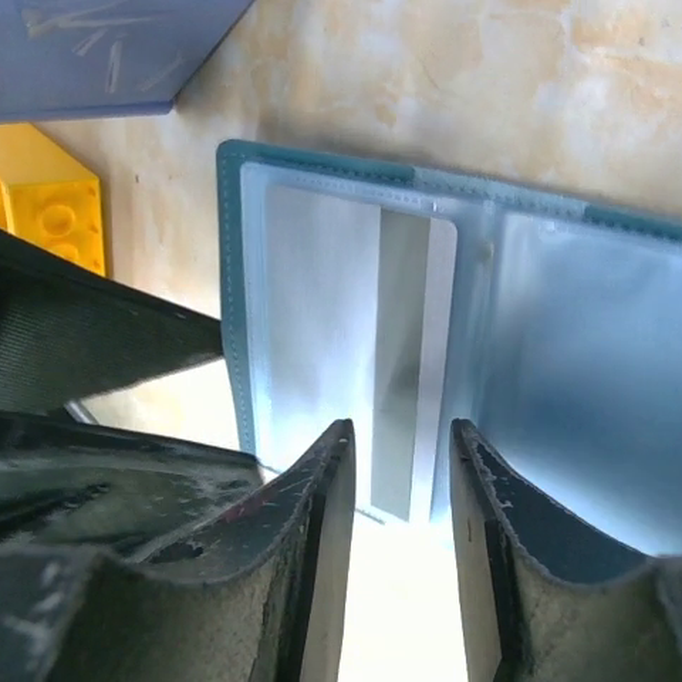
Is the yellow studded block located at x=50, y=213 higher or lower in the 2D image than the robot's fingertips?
higher
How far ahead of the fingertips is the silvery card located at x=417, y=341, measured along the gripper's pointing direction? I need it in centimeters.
1.5
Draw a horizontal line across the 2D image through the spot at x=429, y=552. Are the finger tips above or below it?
above
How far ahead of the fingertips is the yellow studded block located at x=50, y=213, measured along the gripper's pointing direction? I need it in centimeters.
10.5
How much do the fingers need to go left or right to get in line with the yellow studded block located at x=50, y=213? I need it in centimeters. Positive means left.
13.4
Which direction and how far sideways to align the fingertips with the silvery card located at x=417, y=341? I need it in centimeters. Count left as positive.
-0.3
